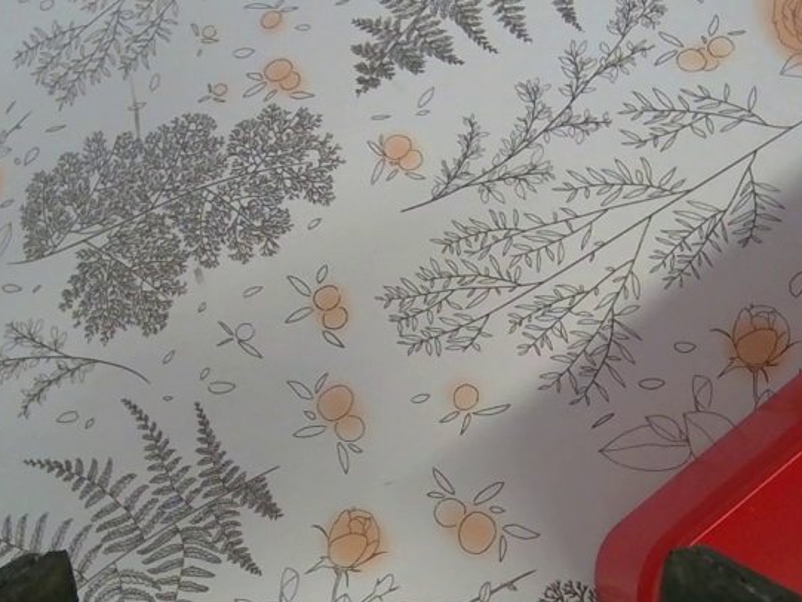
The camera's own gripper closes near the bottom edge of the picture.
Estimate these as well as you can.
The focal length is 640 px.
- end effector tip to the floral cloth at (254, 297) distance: 149 mm
